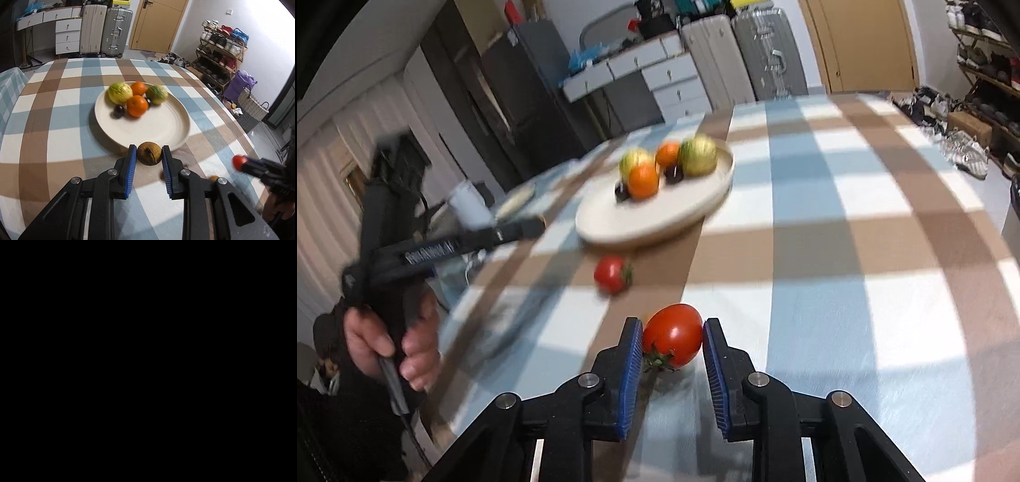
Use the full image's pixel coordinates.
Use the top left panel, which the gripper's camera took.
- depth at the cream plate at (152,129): 24.5 cm
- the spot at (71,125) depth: 20.2 cm
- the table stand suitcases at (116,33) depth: 128.1 cm
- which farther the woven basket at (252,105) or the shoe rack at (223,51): The shoe rack
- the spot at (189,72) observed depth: 56.8 cm
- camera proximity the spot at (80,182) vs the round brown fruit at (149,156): The spot at (80,182)
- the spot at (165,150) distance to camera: 11.7 cm
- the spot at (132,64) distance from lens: 44.3 cm
